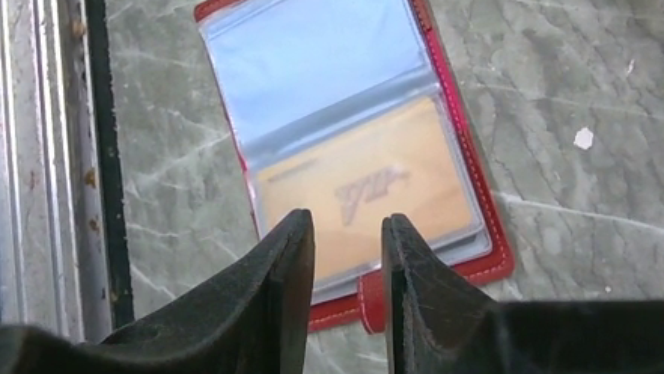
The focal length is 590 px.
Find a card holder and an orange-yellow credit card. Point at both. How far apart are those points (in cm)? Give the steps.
Card holder: at (347, 113), depth ≈ 24.6 cm
Orange-yellow credit card: at (386, 166), depth ≈ 23.8 cm
Gap in the image plane ≈ 2.7 cm
Depth gap = 24.6 - 23.8 = 0.8 cm
Distance = √(gap in the image plane² + depth gap²) = √(2.7² + 0.8²) = 2.8 cm
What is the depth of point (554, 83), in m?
0.22
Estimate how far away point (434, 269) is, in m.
0.10
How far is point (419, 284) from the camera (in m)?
0.09
